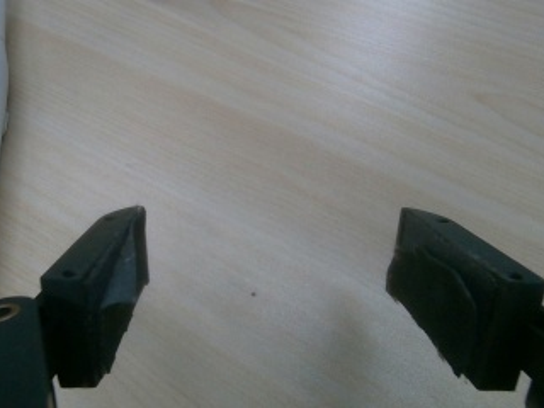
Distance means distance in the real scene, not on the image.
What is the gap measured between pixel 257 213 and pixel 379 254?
48 millimetres

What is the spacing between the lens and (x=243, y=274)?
0.433 feet

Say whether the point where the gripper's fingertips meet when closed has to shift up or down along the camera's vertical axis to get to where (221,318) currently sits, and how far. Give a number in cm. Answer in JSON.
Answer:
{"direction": "down", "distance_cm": 3.1}

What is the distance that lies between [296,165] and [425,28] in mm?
109

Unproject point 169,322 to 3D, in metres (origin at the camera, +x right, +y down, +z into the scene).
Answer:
(-0.035, 0.040, 0.122)

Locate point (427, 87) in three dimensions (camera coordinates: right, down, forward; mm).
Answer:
(71, -54, 179)

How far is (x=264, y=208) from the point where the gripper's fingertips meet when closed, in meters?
0.033

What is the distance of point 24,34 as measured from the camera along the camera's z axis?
0.599 ft

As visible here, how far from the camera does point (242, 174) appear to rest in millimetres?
151

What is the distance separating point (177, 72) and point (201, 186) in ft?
0.217

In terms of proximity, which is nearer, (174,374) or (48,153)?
(174,374)

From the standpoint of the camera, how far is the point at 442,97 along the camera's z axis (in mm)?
176

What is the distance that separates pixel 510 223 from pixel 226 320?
112 mm

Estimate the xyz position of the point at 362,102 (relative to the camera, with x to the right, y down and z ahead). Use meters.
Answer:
(0.041, -0.046, 0.173)

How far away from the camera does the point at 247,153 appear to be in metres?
0.156

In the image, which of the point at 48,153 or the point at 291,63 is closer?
the point at 48,153

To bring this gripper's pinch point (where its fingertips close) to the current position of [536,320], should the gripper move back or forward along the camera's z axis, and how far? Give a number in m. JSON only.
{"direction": "back", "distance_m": 0.043}

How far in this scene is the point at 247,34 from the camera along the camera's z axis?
0.191 m

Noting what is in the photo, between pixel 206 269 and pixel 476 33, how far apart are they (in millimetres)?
179

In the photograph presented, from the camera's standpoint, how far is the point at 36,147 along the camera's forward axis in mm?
151

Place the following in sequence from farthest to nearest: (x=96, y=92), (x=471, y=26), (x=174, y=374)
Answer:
(x=471, y=26)
(x=96, y=92)
(x=174, y=374)

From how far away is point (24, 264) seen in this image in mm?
127

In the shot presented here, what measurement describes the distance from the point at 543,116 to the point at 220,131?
0.465 ft

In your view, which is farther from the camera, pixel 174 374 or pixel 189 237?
pixel 189 237

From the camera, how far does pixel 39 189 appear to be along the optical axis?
14.1 centimetres

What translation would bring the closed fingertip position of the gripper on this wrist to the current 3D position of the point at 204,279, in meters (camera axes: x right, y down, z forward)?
(-0.022, 0.018, 0.017)

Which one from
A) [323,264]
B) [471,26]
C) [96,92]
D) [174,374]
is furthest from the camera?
[471,26]
